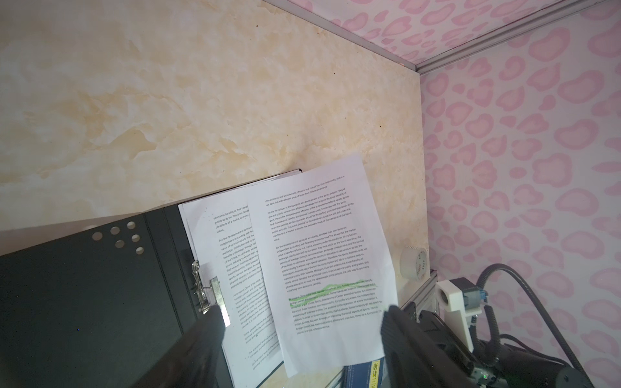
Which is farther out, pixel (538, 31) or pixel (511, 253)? pixel (511, 253)
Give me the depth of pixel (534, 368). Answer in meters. 0.28 m
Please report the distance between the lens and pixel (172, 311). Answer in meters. 0.28 m
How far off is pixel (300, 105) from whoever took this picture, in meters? 0.42 m
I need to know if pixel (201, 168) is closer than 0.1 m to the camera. no
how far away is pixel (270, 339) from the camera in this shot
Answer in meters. 0.37 m
